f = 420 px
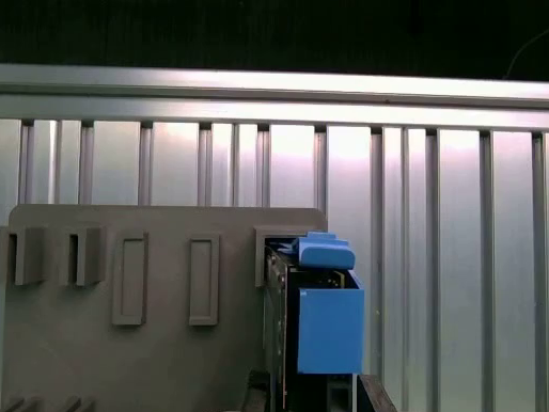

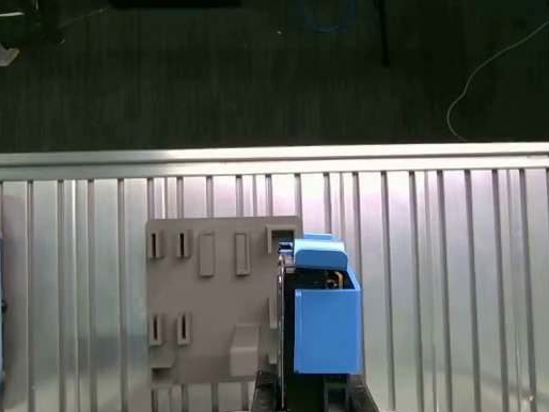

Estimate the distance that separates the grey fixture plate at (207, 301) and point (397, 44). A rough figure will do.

~122cm

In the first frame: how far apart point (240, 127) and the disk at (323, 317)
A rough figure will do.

~19cm

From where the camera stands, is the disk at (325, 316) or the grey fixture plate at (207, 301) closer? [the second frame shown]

the disk

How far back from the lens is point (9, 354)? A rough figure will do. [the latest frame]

~56cm

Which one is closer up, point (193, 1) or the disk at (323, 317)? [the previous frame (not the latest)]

the disk at (323, 317)

